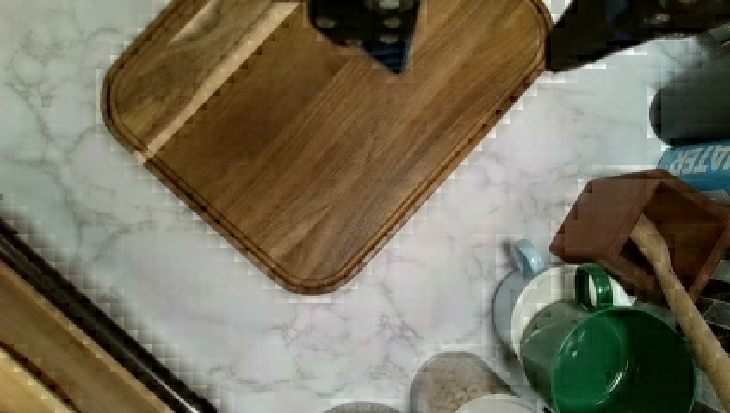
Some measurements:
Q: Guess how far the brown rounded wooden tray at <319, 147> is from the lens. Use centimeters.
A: About 52.0 cm.
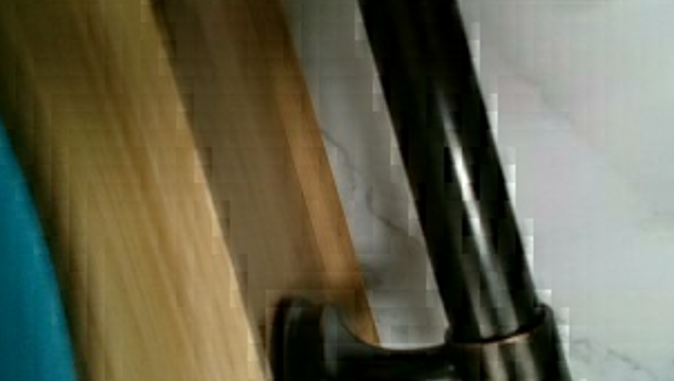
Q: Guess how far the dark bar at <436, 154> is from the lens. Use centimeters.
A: About 14.8 cm.
